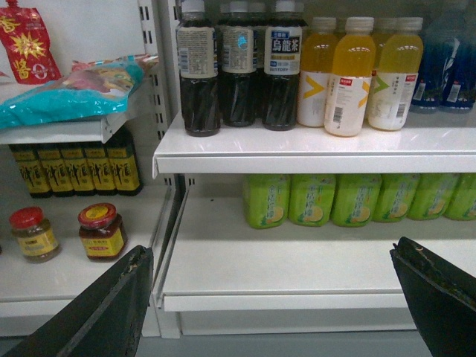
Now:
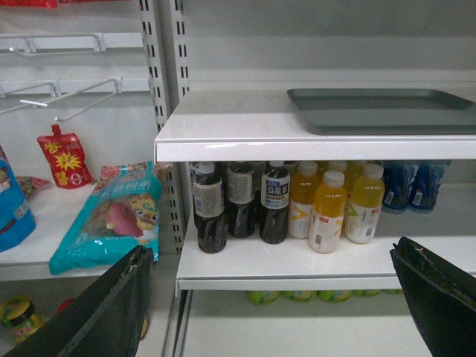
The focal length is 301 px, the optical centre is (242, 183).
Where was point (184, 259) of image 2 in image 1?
[167, 142]
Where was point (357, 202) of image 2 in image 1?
[387, 69]
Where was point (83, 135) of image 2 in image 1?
[48, 18]
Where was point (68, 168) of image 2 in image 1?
[29, 55]
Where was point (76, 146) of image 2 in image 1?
[39, 26]
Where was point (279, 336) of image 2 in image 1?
[285, 258]
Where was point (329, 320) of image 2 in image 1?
[345, 244]
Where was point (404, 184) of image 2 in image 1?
[440, 69]
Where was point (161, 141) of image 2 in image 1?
out of view
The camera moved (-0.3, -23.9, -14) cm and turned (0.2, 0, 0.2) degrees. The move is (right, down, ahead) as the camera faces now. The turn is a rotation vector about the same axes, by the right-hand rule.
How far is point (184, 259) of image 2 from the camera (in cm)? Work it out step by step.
Match in image 1: (167, 142)
Lens distortion: small
Corrected for the turn = (167, 142) rotated by (-0.2, 0, -0.2) degrees = (167, 143)
Parallax in y = 143 − 259 = -116 px
Pixels from centre = 143 − 183 = -40 px
Depth = (focal length × move down − pixels from centre × move ahead) ÷ parallax = (301 × (-23.9) − (-40) × (-14)) ÷ (-116) = (-7193.9 − 560) ÷ (-116) = -7753.9 ÷ (-116) = 66.8 cm
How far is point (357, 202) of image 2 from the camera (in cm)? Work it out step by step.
Match in image 1: (387, 69)
Lens distortion: small
Corrected for the turn = (387, 69) rotated by (-0.2, 0, -0.2) degrees = (386, 70)
Parallax in y = 70 − 202 = -132 px
Pixels from centre = 70 − 183 = -113 px
Depth = (focal length × move down − pixels from centre × move ahead) ÷ parallax = (301 × (-23.9) − (-113) × (-14)) ÷ (-132) = (-7193.9 − 1582) ÷ (-132) = -8775.9 ÷ (-132) = 66.5 cm
